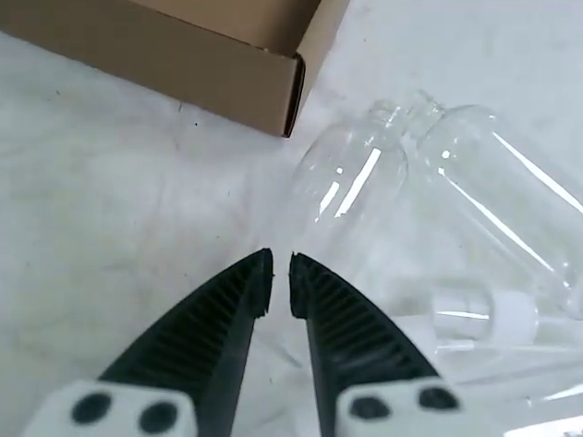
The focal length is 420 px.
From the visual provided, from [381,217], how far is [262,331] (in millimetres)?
76

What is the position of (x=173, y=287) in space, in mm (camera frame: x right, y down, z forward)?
(-49, 29, 173)

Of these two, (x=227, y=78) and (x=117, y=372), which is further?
(x=227, y=78)

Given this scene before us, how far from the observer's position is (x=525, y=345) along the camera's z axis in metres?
0.181

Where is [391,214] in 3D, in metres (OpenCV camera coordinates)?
(0.048, -0.002, 0.199)

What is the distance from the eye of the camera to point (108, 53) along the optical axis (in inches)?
7.45

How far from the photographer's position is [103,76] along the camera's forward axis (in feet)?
0.688

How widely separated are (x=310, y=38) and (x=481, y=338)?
5.72 inches

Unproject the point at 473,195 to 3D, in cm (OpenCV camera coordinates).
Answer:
(9.2, -1.2, 20.9)

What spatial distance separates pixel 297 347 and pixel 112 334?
0.237ft

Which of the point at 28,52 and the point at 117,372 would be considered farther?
the point at 28,52

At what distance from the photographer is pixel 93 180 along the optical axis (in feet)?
0.613

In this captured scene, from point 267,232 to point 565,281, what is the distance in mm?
143

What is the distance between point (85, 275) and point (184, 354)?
0.326 feet

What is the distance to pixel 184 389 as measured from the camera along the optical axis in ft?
0.268

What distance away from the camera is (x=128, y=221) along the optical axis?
182mm

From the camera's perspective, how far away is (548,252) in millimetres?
201

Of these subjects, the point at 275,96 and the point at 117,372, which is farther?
the point at 275,96

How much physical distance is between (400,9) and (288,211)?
160 mm

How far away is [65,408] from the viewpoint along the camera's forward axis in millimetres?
73

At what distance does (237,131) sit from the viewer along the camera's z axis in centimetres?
20.6
